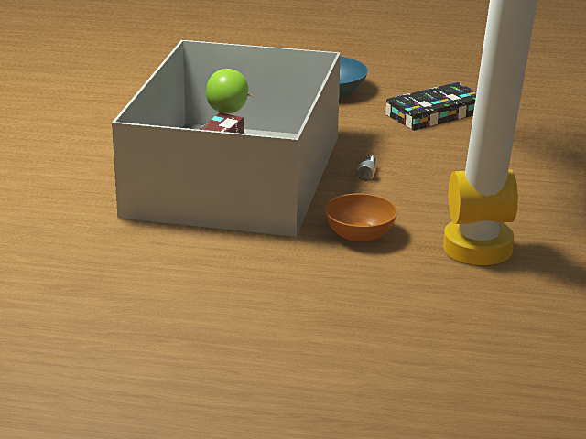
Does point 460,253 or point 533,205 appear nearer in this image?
point 460,253

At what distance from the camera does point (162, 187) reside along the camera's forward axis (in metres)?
1.995

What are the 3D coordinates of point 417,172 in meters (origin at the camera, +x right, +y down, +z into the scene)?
(0.221, -0.084, 2.205)

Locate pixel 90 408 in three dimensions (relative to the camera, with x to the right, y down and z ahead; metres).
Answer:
(-0.258, 0.240, 1.576)

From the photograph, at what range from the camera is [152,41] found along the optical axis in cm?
279.9

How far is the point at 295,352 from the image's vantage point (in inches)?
66.68

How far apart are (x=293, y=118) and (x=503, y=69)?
0.668 metres

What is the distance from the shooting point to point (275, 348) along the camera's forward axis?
1701 millimetres

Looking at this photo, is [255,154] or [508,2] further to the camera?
[255,154]

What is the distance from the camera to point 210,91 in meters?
2.163

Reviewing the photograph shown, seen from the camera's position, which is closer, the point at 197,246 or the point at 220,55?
the point at 197,246

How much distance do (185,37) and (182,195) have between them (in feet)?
3.014

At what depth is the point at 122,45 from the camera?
2.776 m

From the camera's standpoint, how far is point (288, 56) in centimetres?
227.5

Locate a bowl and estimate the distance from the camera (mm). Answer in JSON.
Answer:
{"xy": [360, 216], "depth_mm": 2027}

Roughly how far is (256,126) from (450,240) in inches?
22.69

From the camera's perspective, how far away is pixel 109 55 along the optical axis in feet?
8.915

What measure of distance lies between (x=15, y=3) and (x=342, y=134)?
1.099 metres
